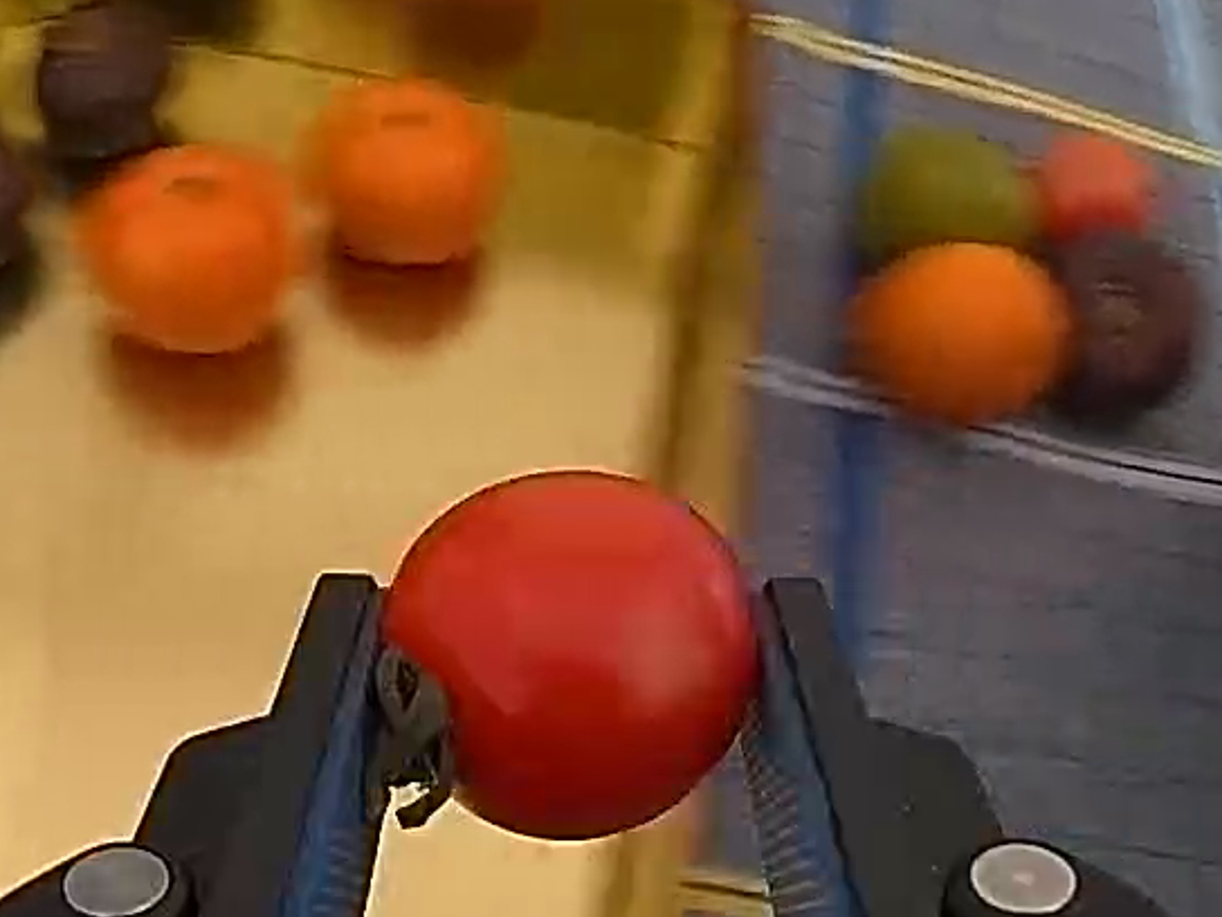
In image coordinates where y increases downward, which object has the smaller y value: the small red tomato at column 576, row 621 or the large dark brown fruit at column 1137, row 315?
a: the small red tomato
b: the large dark brown fruit
-> b
To centre the green fruit at column 937, row 185 in the frame, would a left or right pan of the camera help?
a: right
b: left
-> a
Is it untrue that the small red tomato at column 576, row 621 is not left of the large dark brown fruit at column 1137, row 315?
a: yes
b: no
-> a
Suppose the green fruit at column 937, row 185 and the small red tomato at column 576, row 621 were aligned directly in front of the lens, one behind the other. Which would be hidden, the small red tomato at column 576, row 621 or the green fruit at column 937, row 185?
a: the green fruit
b: the small red tomato
-> a
To widen the gap between the green fruit at column 937, row 185 and the large dark brown fruit at column 1137, row 315 by nudging only the large dark brown fruit at column 1137, row 315, which side of the large dark brown fruit at column 1137, row 315 do you touch, right or left, in the camera's view?
a: right
b: left
-> b
If a point cloud filter discards everything beyond a cutoff distance, which of the large dark brown fruit at column 1137, row 315 or the small red tomato at column 576, row 621 could survive while the other is cut?
a: the small red tomato
b: the large dark brown fruit
-> a
